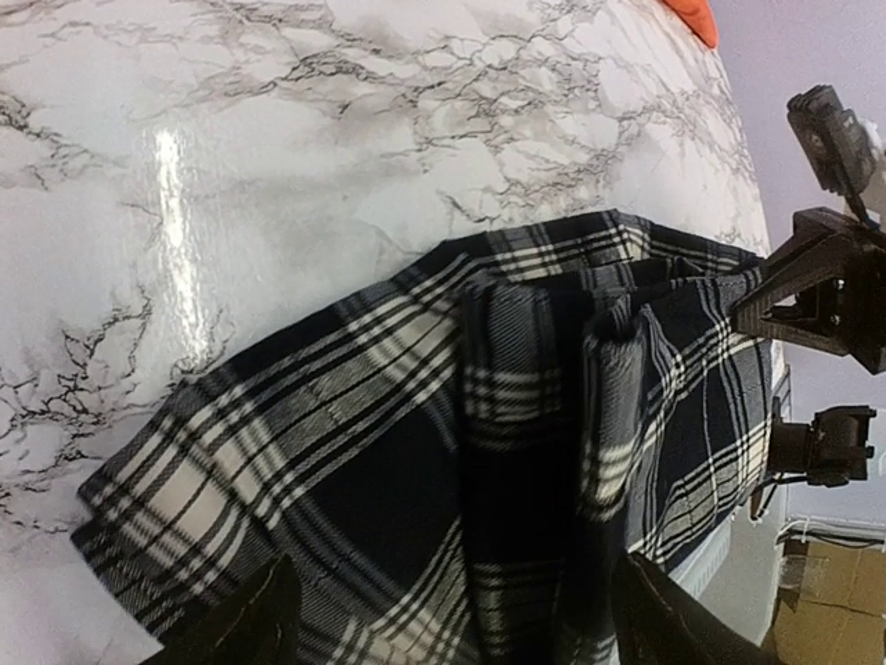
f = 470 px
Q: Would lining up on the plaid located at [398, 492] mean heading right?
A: no
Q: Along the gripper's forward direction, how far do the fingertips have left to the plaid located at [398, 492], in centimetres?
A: 5.3cm.
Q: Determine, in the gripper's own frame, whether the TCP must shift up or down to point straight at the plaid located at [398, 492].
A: Down.
